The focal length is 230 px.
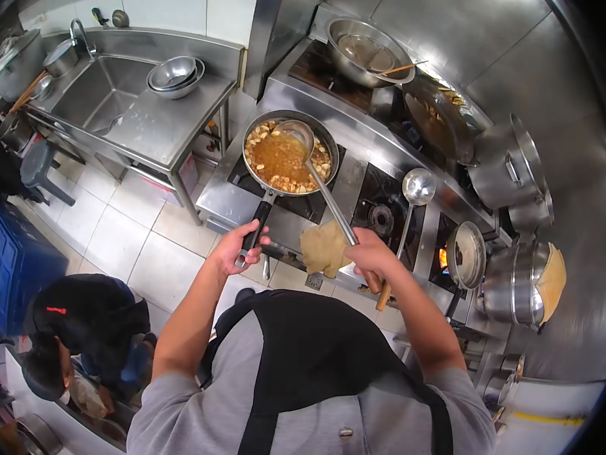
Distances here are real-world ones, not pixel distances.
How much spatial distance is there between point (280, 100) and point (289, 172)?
35.9cm

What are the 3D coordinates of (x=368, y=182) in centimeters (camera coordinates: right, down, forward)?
(24.0, -16.0, 81.7)

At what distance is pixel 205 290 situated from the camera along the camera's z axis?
0.417 m

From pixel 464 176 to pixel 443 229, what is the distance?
0.256m

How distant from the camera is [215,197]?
652 millimetres

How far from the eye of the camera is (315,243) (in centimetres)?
68.4

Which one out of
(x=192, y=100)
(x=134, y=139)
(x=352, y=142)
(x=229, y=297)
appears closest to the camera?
(x=134, y=139)

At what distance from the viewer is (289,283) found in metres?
1.405

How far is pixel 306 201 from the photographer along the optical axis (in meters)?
0.711

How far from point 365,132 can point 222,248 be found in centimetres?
68.5

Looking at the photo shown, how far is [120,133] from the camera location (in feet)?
1.689

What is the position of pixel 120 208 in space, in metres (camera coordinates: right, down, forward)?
(-1.202, -0.123, 1.194)

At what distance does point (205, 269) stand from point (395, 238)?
704 mm

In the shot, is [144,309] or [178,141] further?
[144,309]

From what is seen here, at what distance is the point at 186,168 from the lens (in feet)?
3.581

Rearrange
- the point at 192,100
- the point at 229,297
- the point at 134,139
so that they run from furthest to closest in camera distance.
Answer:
the point at 229,297 → the point at 192,100 → the point at 134,139

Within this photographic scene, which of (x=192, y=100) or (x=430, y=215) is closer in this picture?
(x=192, y=100)

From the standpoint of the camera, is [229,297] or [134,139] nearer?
[134,139]

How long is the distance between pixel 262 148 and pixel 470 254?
972mm

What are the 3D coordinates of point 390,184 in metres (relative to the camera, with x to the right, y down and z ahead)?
(0.335, -0.163, 0.840)

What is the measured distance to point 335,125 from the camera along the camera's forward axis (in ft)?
2.701

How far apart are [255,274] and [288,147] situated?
1.005 metres

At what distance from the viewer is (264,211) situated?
54.4cm
